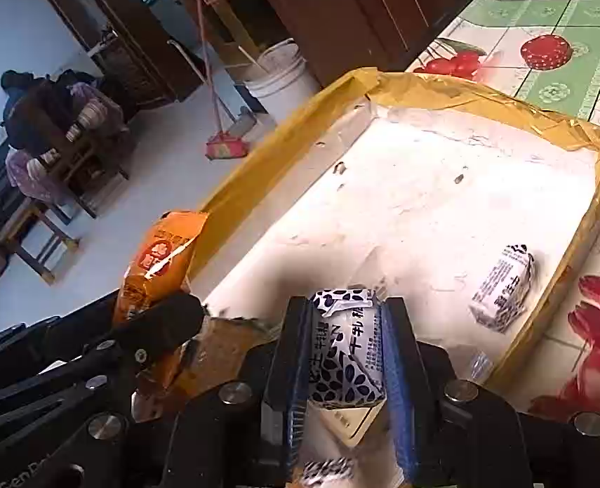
Please compare the like packet located at <504, 288> and point <403, 180> and say which is nearer to the camera. Reply in plain English.

Between point <403, 180> and the like packet located at <504, 288>, the nearer to the camera turns out to be the like packet located at <504, 288>.

Please compare point <244, 100> and point <331, 49> and say which is nearer to the camera. Reply in plain English.

Between point <331, 49> and point <244, 100>, the nearer to the camera turns out to be point <331, 49>.

Please compare point <102, 142> and point <564, 293> and say which is nearer to the camera. Reply in plain English.

Between point <564, 293> and point <102, 142>, the nearer to the camera turns out to be point <564, 293>.

Please compare point <234, 146> and point <518, 52> and say which is nearer to the camera. Reply in plain English.

Between point <518, 52> and point <234, 146>, the nearer to the camera turns out to be point <518, 52>.

How far are point <234, 146> and the like packet located at <504, 288> from each other? Reply in plain English.

The direct distance between point <234, 146> and the like packet located at <504, 288> works out to 2102mm.

How far would I have to move to get from point <244, 100> to point <102, 142> in a straight line? Reply in plain English.

The distance of point <244, 100> from point <102, 142> is about 1312mm.

